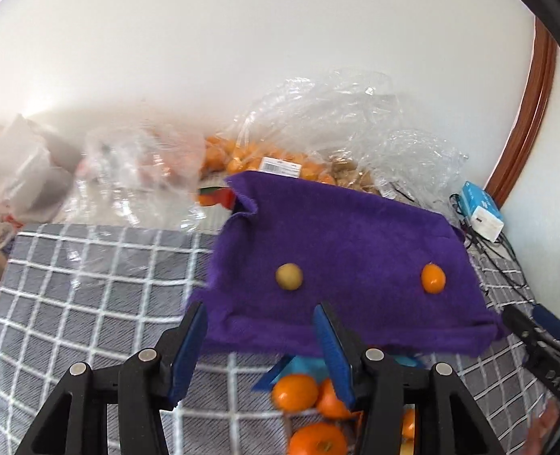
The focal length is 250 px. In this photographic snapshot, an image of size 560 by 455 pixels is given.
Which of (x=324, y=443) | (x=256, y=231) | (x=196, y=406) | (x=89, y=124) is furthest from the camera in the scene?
(x=89, y=124)

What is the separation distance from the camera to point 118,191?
0.788ft

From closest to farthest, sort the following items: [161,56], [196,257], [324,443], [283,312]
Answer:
[324,443] < [283,312] < [196,257] < [161,56]

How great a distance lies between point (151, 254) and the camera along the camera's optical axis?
22.7 centimetres

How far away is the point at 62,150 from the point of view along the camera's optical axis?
35.9 cm

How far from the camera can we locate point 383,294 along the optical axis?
249mm

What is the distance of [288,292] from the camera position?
0.23 m

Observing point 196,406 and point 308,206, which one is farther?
point 308,206

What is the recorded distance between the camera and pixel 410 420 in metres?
0.13

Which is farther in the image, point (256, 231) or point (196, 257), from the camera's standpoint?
point (256, 231)

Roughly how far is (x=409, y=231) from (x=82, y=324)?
427 millimetres

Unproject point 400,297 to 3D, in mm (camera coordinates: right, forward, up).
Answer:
(139, 250, -77)

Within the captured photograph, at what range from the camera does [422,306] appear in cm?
24.5

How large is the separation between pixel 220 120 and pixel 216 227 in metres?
0.22

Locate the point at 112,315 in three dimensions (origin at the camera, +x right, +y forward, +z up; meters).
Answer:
(-0.149, 0.175, -0.077)

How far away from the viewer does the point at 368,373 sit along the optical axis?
0.07 meters

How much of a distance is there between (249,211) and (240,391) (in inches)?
6.84

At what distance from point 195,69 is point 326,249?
34.4 centimetres

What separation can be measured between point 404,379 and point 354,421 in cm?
13.4

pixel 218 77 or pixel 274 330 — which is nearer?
pixel 274 330

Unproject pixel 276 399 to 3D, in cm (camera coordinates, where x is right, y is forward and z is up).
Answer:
(0.0, 14.7, -12.3)

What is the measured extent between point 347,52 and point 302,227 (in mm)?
311

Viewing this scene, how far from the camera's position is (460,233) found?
346mm
